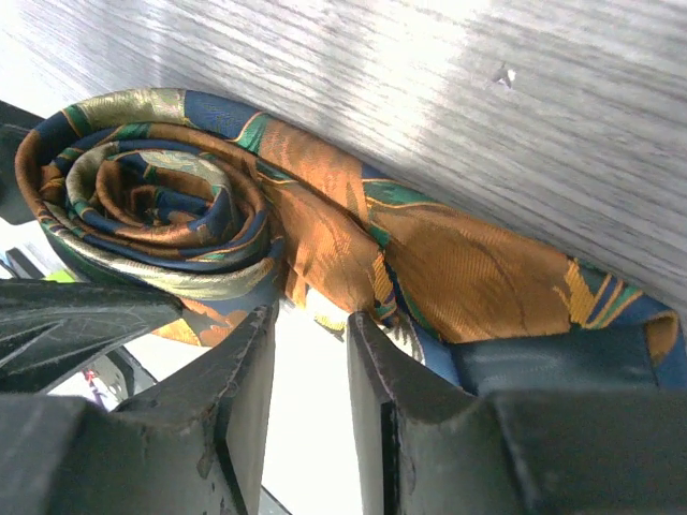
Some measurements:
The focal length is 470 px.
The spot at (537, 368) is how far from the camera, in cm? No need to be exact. 12 centimetres
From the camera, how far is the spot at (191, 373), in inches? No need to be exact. 4 inches
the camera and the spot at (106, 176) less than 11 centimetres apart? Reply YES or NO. NO
